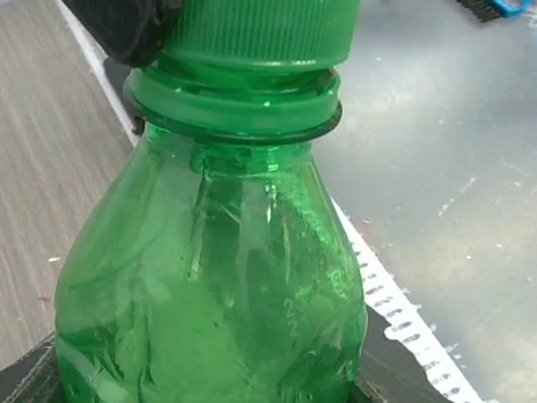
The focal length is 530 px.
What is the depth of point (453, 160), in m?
0.464
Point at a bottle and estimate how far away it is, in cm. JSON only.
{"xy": [210, 309], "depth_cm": 8.5}
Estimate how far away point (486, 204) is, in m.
0.439
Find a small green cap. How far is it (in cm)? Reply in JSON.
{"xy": [268, 4], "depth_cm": 6.4}
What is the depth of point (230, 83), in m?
0.073
